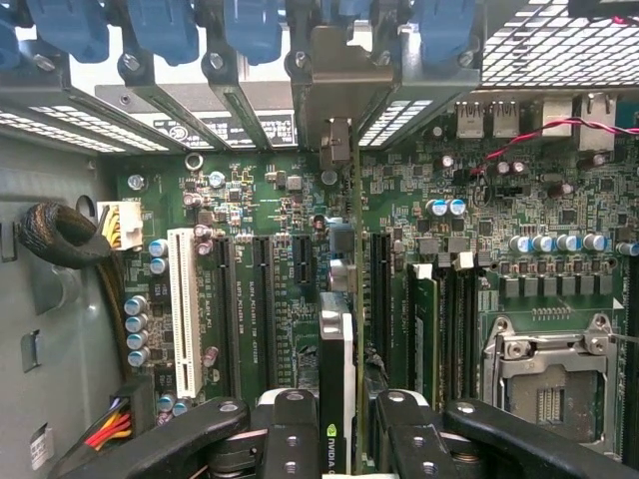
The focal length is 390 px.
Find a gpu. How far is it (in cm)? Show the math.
Pixel: (337, 368)
Opposite edges: (319, 382), (354, 382)
Size in the image = 354 − 319 = 35 px
Physical size ≈ 1.1 cm
Distance = focal length × physical size ÷ size in the image = 390 × 1.1 ÷ 35 = 12.3 cm
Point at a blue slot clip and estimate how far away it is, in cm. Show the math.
Pixel: (251, 25)
Opposite edges: (225, 32), (281, 32)
Size in the image = 281 − 225 = 56 px
Physical size ≈ 1.2 cm
Distance = focal length × physical size ÷ size in the image = 390 × 1.2 ÷ 56 = 8.4 cm
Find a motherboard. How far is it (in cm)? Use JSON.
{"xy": [539, 249], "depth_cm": 20.9}
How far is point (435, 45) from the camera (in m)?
0.09
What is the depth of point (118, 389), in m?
0.19
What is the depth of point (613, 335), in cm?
21.5
